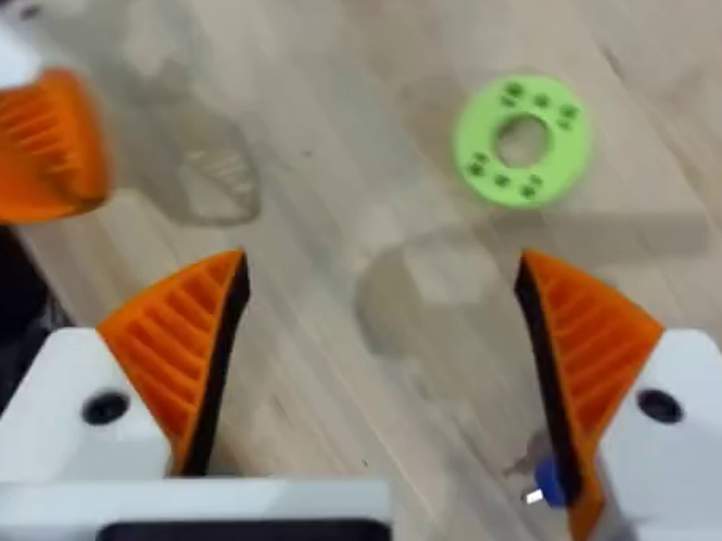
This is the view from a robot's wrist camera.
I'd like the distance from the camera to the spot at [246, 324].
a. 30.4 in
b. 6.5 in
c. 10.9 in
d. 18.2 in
d. 18.2 in
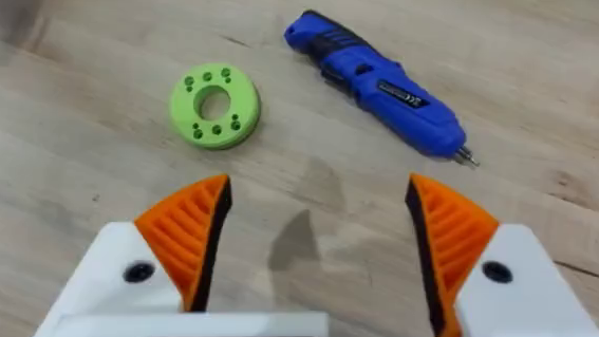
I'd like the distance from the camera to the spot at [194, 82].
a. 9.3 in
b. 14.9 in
b. 14.9 in
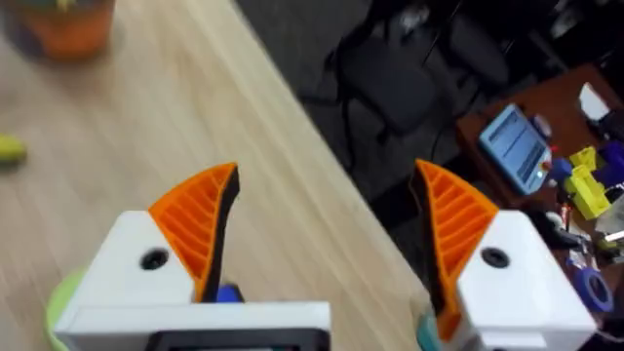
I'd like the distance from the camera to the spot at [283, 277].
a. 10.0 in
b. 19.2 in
b. 19.2 in
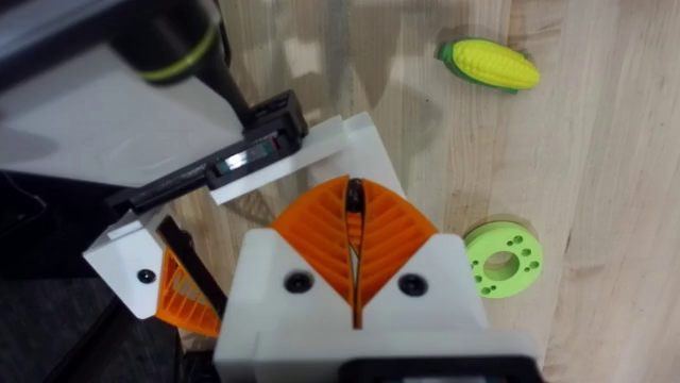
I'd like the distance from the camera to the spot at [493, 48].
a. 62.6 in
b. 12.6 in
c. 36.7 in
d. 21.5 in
b. 12.6 in
